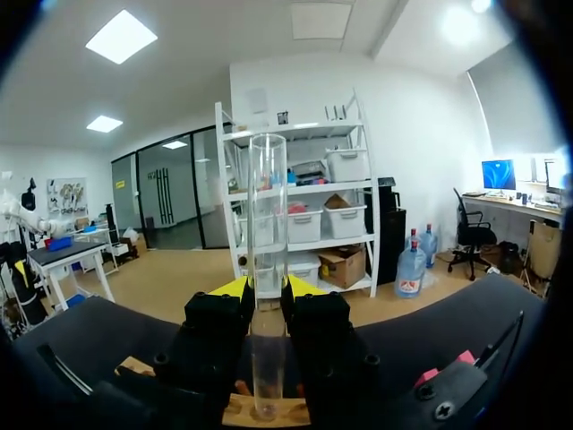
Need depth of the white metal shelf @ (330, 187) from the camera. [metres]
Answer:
1.310 meters
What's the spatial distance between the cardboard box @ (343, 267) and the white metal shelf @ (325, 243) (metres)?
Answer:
0.247 meters
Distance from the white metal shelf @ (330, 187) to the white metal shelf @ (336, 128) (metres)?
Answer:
0.512 meters
